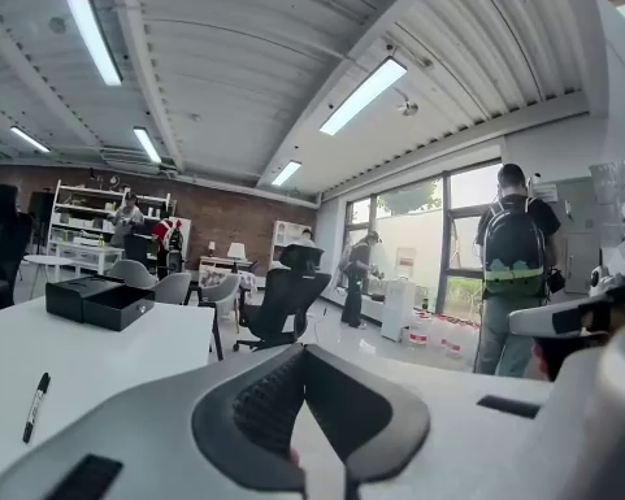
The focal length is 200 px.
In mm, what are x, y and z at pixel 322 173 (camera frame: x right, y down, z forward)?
(233, -1645, 4054)

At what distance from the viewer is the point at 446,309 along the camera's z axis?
2554mm

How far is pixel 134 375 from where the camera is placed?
22.5 centimetres

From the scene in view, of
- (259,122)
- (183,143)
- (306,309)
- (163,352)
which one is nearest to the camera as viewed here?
(163,352)

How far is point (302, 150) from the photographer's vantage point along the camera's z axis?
10.472ft

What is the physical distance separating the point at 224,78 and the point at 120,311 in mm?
2504

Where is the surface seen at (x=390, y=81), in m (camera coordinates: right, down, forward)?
(0.668, -1.401, 1.284)

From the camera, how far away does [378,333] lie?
2.742 metres

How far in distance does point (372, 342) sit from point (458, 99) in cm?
306.9

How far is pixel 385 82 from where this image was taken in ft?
4.297

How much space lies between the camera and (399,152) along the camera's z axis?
289.5 cm

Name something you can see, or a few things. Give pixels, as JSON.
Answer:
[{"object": "black marker pen", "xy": [37, 404]}, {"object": "open black box", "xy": [98, 301]}]

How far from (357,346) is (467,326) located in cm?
126.9

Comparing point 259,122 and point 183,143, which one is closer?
point 259,122

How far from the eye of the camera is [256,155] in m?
3.457

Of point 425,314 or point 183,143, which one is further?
point 183,143

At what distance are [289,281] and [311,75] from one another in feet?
6.713

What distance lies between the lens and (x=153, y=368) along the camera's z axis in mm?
266
